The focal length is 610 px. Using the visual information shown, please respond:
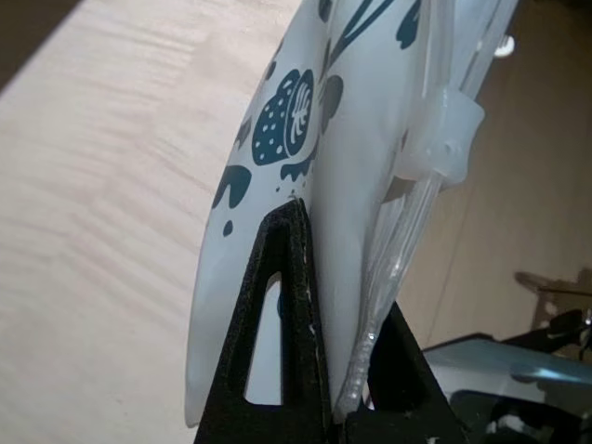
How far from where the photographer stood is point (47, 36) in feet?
1.137

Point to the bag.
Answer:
(365,103)

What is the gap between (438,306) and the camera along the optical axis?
3.691 ft

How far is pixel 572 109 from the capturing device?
1.413 metres

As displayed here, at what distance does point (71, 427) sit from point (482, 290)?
1017 millimetres

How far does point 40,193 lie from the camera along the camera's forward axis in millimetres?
292

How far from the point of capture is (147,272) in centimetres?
27.8

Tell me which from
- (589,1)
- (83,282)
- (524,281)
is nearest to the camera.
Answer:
(83,282)

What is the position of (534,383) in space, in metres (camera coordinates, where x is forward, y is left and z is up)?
(0.803, -0.311, -0.211)

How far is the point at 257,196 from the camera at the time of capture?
153 mm

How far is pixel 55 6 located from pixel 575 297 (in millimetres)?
1093

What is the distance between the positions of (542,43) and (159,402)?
4.906ft

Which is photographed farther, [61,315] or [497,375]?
[497,375]

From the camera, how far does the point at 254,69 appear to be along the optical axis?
1.153 ft

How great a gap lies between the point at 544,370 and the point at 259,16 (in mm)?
648

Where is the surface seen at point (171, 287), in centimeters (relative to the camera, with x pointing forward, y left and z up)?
(27.6, 5.8, -3.0)

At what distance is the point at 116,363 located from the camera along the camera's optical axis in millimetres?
254

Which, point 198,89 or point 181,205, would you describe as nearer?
point 181,205
